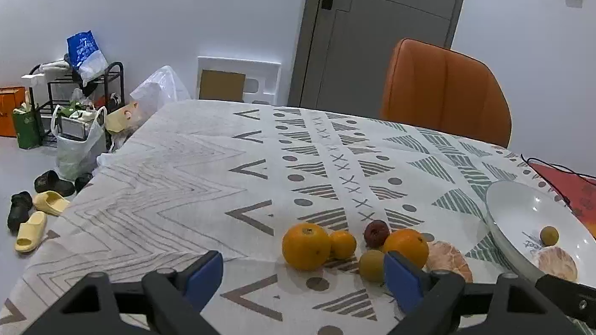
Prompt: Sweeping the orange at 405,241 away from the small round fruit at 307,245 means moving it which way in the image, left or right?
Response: right

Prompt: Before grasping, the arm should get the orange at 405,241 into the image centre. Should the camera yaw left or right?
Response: right

